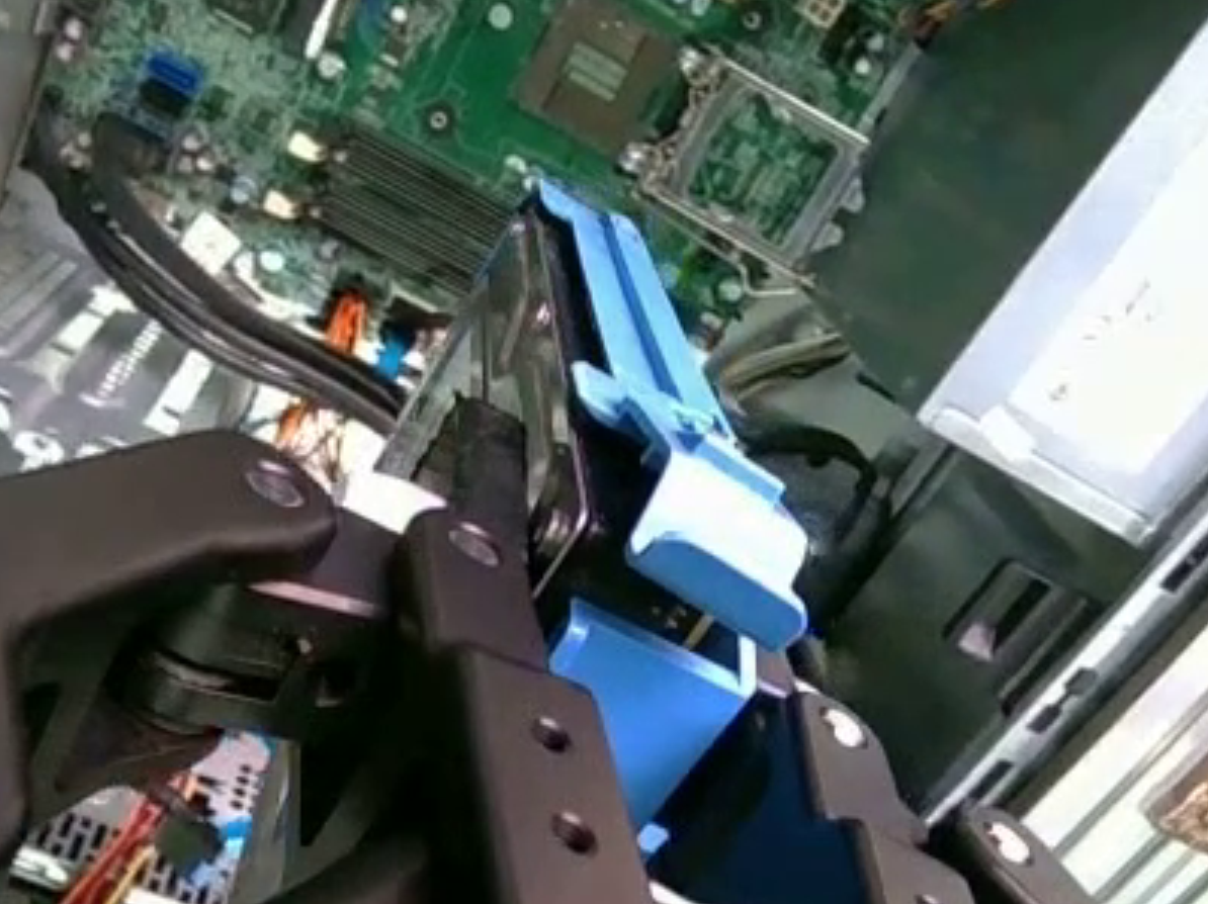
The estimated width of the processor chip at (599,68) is 4.0cm.
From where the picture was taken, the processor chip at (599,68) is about 38.9cm away.
